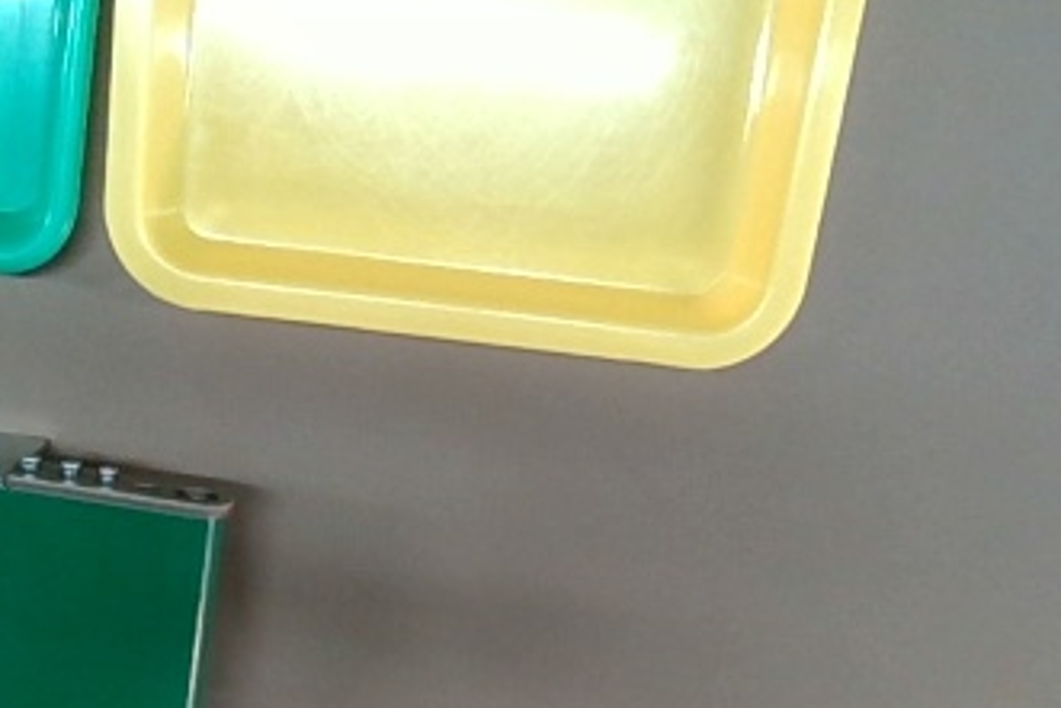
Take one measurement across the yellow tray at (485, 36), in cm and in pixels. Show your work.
Actual size ~ 26.3 cm
Edges: (117, 27), (847, 64)
Apparent size = sqrt((847 - 117)**2 + (64 - 27)**2) = 731 px
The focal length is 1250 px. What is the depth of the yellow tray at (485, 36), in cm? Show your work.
Distance = focal length * actual size / apparent size = 1250 * 26.3 / 731 = 45.0 cm
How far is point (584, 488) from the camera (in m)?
0.517
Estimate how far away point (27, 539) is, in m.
0.459
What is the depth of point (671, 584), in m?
0.528
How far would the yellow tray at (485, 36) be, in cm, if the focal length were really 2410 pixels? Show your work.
Distance = focal length * actual size / apparent size = 2410 * 26.3 / 731 = 86.7 cm
